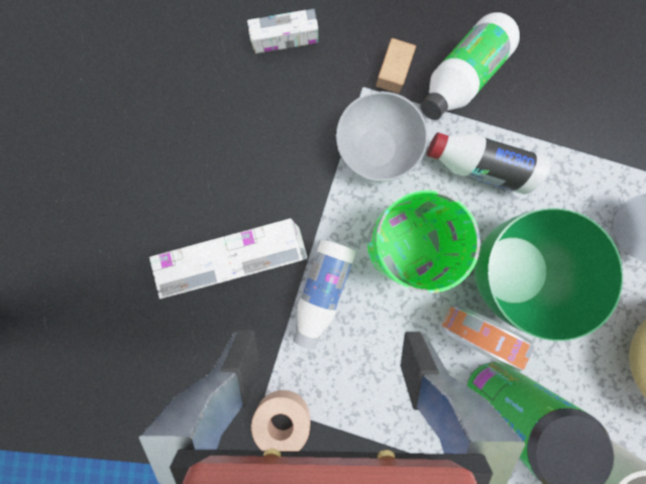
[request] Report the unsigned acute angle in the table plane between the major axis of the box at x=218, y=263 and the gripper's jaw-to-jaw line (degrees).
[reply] about 15°
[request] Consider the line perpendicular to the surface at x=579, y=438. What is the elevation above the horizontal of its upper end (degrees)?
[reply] about 90°
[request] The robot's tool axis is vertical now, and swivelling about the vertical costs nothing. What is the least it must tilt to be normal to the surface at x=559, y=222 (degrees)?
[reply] about 75°
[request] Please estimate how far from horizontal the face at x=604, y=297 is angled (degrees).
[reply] about 86°
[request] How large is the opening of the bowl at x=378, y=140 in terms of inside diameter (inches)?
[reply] about 4.1 inches
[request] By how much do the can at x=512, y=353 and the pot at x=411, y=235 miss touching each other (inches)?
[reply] about 1.4 inches
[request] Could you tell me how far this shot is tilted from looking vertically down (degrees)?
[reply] about 3°
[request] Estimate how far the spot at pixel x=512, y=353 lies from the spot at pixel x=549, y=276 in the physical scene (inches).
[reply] about 5.7 inches
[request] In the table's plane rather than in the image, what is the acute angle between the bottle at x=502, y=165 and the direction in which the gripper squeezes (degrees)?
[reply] about 18°
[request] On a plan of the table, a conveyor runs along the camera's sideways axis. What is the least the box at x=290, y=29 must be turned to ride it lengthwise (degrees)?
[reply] about 10°
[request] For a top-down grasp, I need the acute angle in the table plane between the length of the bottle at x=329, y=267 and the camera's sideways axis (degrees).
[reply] about 71°
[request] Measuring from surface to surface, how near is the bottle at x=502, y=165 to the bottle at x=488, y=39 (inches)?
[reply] about 0.7 inches
